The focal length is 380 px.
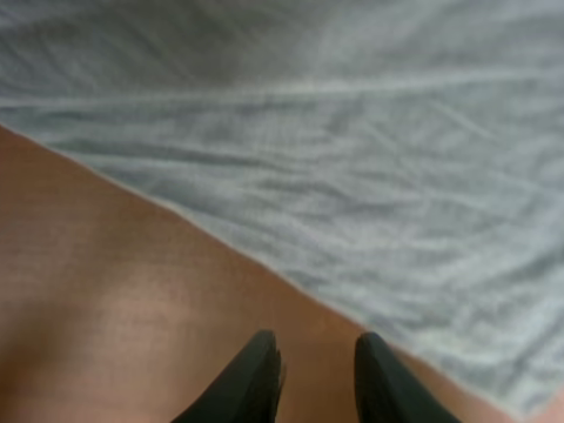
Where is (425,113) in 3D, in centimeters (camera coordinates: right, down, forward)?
(6.5, -4.4, 16.5)

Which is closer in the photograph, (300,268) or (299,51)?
(299,51)

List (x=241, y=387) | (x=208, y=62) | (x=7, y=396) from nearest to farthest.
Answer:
(x=241, y=387) → (x=208, y=62) → (x=7, y=396)

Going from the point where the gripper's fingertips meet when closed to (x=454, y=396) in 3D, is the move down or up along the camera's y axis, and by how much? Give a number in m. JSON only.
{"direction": "down", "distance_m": 0.069}

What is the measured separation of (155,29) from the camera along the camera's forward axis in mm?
193

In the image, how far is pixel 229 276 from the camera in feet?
0.737

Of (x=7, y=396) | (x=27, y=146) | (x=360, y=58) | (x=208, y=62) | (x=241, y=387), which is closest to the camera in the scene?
(x=241, y=387)

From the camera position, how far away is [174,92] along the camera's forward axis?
0.200 metres

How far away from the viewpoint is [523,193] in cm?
16.3

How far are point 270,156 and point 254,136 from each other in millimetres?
13

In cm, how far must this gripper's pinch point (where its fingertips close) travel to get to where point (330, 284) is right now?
11.3

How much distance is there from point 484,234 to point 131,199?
0.192m

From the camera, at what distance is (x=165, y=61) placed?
19.6 centimetres

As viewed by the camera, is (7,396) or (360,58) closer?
(360,58)

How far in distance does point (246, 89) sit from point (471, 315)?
0.160m

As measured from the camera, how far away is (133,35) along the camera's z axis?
0.198 meters

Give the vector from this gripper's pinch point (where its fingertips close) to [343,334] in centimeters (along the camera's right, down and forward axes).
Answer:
(2.7, 3.5, 11.9)

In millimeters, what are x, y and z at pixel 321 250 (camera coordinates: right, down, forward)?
(21, 21, 201)

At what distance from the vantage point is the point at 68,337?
0.922 ft

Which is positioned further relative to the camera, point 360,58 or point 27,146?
point 27,146

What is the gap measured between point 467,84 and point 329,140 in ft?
0.214

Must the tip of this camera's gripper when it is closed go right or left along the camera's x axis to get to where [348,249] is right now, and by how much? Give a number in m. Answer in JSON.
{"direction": "right", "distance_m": 0.027}

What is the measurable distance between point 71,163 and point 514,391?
0.917ft

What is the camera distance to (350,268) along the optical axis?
19.9 centimetres

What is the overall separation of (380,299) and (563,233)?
92mm

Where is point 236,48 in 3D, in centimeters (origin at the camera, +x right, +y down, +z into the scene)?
(-2.1, -7.8, 18.3)

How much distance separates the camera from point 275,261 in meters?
0.212
